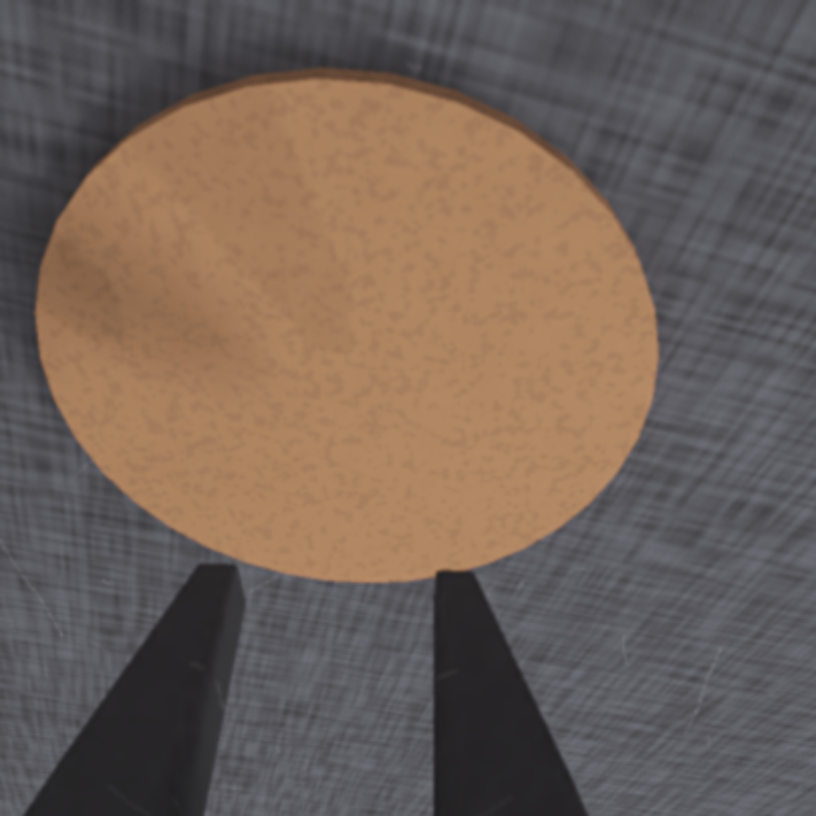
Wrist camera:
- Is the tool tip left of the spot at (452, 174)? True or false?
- true
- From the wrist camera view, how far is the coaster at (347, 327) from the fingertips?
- 4.0 cm
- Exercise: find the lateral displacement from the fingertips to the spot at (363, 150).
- 0.4 cm to the right
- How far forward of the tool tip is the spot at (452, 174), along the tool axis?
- 3.1 cm
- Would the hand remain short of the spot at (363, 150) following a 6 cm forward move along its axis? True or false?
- false
